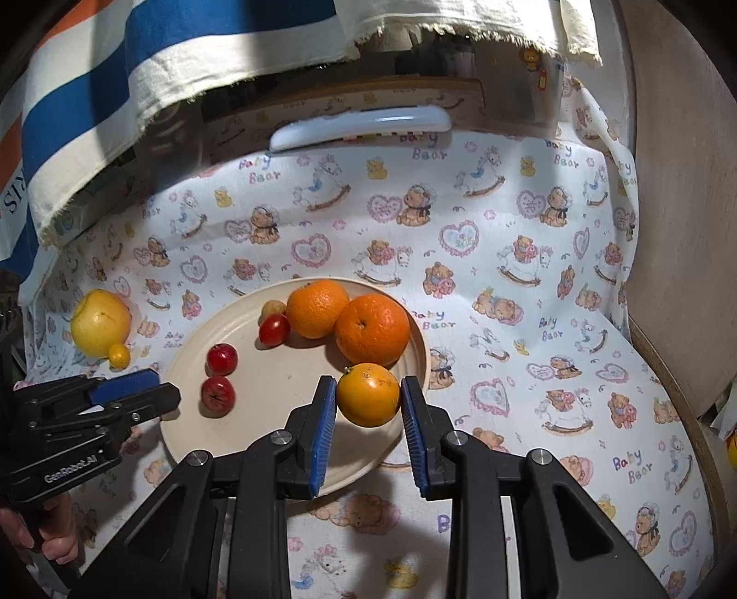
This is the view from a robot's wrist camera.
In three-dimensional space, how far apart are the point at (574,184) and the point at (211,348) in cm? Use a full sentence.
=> In the real scene, the point at (574,184) and the point at (211,348) are separated by 34.4 centimeters, point to point.
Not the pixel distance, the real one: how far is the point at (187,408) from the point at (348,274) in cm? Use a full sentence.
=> The distance from the point at (187,408) to the point at (348,274) is 17.9 centimeters.
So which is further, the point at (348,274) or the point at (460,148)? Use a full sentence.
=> Checking the point at (348,274) against the point at (460,148), the farther from the camera turns out to be the point at (348,274).
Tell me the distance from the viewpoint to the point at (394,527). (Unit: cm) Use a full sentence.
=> The photo places the point at (394,527) at a depth of 11.2 centimeters.
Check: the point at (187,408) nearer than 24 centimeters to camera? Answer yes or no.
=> yes
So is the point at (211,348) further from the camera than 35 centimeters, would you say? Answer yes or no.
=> no
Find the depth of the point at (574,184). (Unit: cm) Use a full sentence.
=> The distance between the lens and the point at (574,184) is 18.7 centimeters.
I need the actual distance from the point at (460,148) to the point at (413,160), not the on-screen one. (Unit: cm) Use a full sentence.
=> The actual distance between the point at (460,148) and the point at (413,160) is close to 4.0 centimeters.
